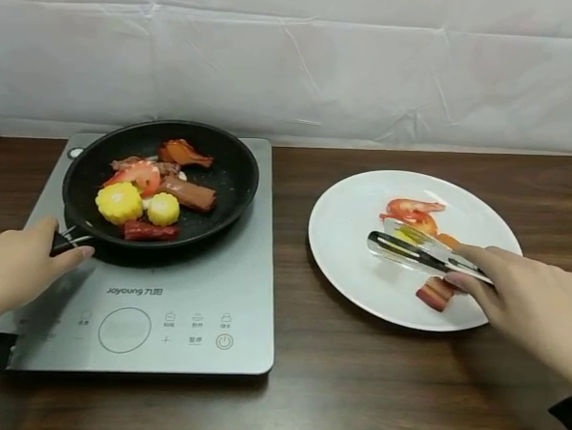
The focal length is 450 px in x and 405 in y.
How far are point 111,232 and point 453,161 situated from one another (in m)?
0.515

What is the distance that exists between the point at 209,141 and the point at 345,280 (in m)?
0.246

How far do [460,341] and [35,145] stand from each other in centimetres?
63.6

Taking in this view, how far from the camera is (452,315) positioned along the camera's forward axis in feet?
1.622

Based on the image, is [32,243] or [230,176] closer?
[32,243]

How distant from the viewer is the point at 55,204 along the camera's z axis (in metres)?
0.491

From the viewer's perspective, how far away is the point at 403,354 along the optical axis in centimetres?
47.5

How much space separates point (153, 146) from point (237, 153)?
11.4 centimetres

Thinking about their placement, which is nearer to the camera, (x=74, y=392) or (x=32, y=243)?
(x=32, y=243)

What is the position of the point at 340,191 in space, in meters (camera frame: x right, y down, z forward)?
(0.070, -0.034, 0.578)

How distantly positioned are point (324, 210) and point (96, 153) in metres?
0.283

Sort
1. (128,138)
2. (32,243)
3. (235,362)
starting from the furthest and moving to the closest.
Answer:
(128,138) → (235,362) → (32,243)

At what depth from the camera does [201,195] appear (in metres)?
0.497

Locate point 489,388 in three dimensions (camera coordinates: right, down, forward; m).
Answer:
(0.196, 0.184, 0.462)

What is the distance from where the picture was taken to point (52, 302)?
43.1cm

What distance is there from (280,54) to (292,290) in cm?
31.2

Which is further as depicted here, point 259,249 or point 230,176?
point 230,176

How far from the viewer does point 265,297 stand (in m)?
0.449

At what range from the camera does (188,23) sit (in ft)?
1.621

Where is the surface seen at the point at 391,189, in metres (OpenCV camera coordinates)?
(0.138, -0.038, 0.596)

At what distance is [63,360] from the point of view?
0.397 meters

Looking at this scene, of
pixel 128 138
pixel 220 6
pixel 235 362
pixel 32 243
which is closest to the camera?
pixel 32 243

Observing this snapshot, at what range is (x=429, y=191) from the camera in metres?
0.588
